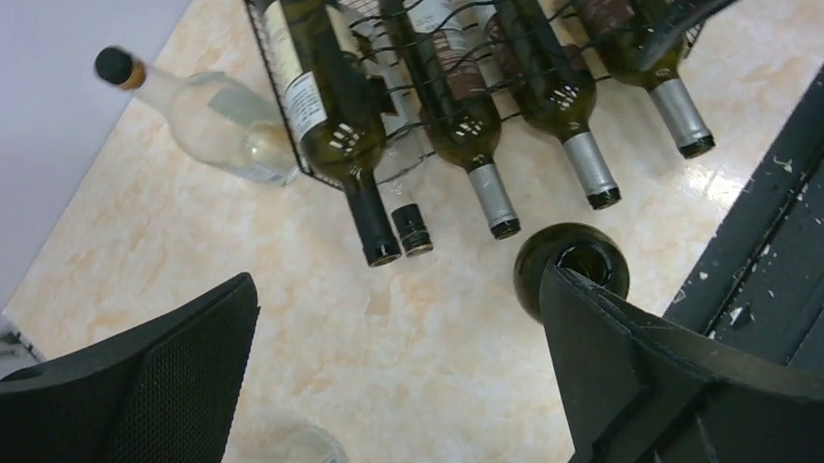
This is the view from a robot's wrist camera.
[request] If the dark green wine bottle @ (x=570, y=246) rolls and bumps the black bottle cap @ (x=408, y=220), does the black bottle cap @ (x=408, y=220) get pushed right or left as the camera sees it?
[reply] left
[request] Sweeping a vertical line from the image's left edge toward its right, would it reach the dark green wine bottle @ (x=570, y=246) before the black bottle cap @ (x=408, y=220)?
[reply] no
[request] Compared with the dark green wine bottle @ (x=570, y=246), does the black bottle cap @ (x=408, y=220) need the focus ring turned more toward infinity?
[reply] yes
